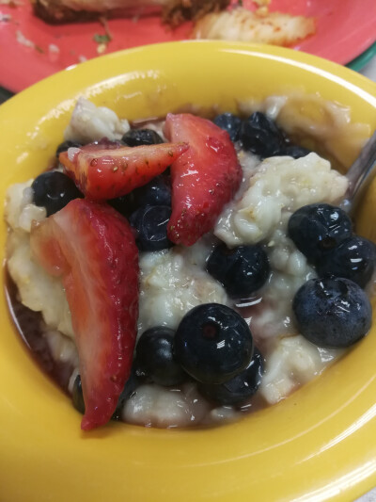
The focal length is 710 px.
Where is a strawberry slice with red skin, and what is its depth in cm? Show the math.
Pixel: (95, 295)
Opposite edges: (80, 199), (110, 417)
Size in the image = √((110 - 80)² + (417 - 199)²) = 220 px
Real size ≈ 4.1 cm
Distance = focal length · real size / size in the image = 710 · 4.1 / 220 = 13.2 cm
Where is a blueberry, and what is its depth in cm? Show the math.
Pixel: (212, 343)
Opposite edges: (192, 309), (234, 376)
Size in the image = √((234 - 192)² + (376 - 309)²) = 79 px
Real size ≈ 1.4 cm
Distance = focal length · real size / size in the image = 710 · 1.4 / 79 = 12.6 cm
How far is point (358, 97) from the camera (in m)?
0.163
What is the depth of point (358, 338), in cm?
13.3
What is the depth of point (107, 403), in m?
0.126
